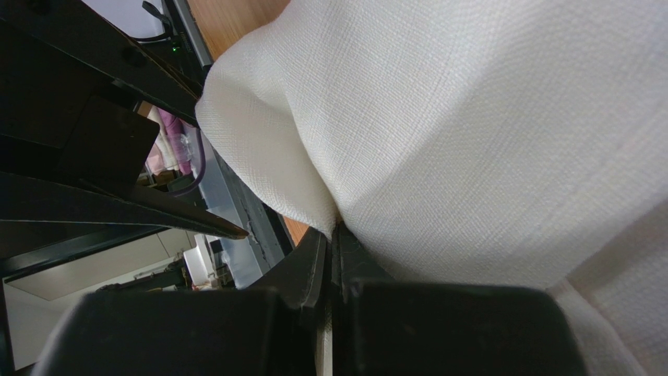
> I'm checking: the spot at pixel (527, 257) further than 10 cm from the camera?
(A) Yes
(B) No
B
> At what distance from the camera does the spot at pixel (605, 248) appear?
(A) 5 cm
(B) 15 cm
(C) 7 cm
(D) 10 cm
C
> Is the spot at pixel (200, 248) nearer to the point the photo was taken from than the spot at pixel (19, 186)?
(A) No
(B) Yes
A
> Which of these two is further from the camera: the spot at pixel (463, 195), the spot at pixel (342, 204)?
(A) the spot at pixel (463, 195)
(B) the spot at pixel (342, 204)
B
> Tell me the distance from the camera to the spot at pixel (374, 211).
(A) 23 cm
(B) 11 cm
B
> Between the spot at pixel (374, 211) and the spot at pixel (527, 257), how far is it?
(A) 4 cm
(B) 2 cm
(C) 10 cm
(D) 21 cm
A
